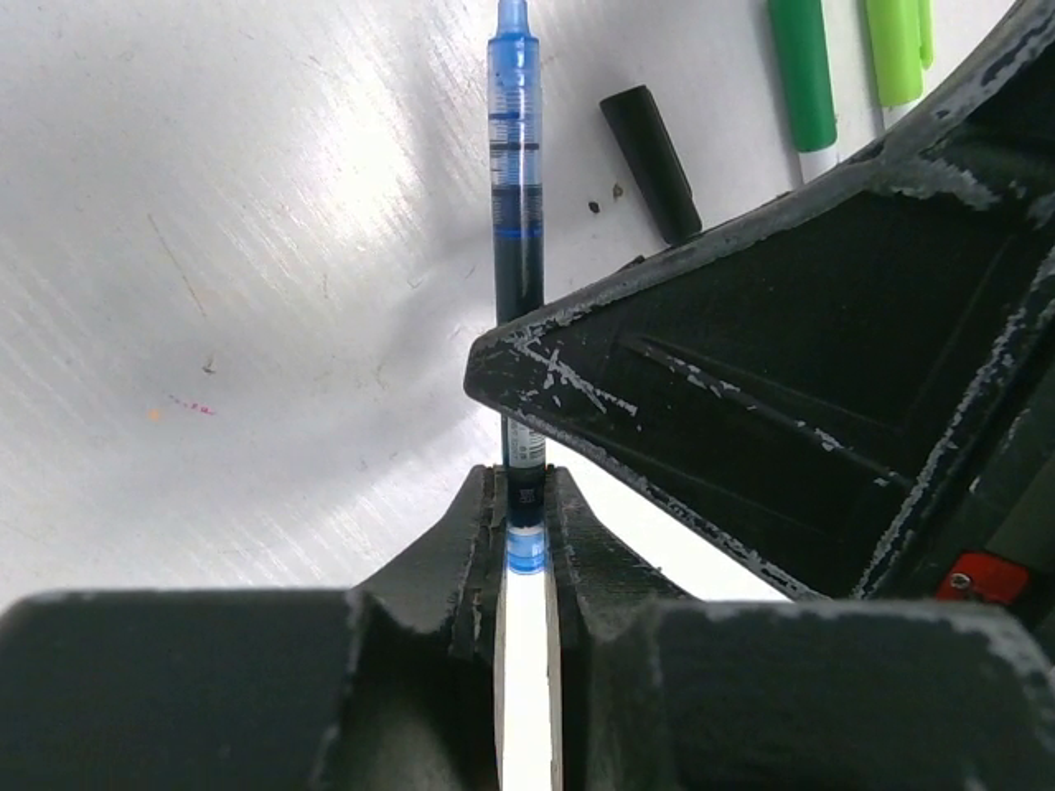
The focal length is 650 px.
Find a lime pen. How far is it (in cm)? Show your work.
Pixel: (899, 23)
Edge pixels: (874, 64), (931, 58)
Size in pixels = sqrt((931 - 874)^2 + (64 - 58)^2) = 57 px
Physical size ≈ 1.5 cm
Distance = focal length * physical size / size in pixels = 650 * 1.5 / 57 = 17.1 cm
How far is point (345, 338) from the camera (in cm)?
15.7
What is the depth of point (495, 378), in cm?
12.2
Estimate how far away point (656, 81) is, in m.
0.163
